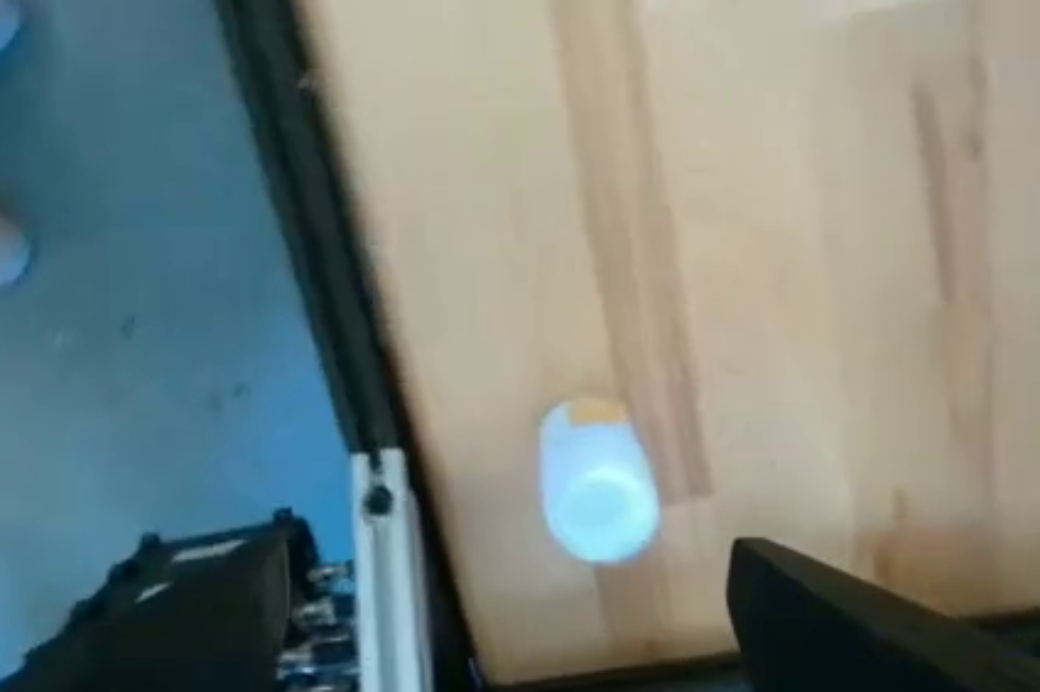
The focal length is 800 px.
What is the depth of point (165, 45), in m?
1.00
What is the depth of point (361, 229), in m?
0.27
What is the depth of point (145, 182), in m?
1.07
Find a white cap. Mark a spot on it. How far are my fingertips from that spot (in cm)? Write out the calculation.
Where the fingertips would meet: pixel (522, 565), depth ~ 10.9 cm
White cap: pixel (599, 484), depth ~ 22.2 cm
Forward = object depth - fingertip depth = 22.2 - 10.9 = 11.3 cm
Right of the fingertips ~ 3.3 cm
Down from the fingertips ~ -0.3 cm
Straight-line distance = sqrt(forward**2 + right**2 + down**2) = sqrt(11.3**2 + 3.3**2 + (-0.3)**2) = 11.8 cm
